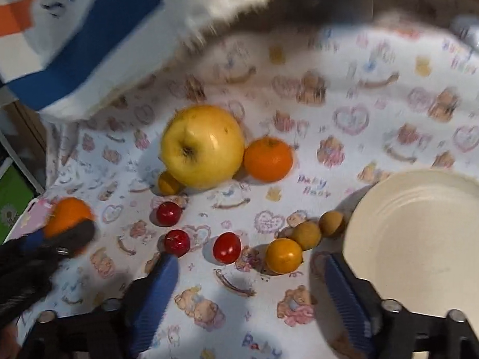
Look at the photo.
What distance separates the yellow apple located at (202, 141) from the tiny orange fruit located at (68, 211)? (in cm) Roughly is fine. 13 centimetres.
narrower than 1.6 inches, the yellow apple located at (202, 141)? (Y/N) N.
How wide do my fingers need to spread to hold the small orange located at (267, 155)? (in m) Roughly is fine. 0.05 metres.
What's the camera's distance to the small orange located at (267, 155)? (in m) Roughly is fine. 0.24 metres.
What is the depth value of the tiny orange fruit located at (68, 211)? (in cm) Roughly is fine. 15 centimetres.
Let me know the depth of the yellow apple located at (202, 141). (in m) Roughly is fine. 0.22 metres.
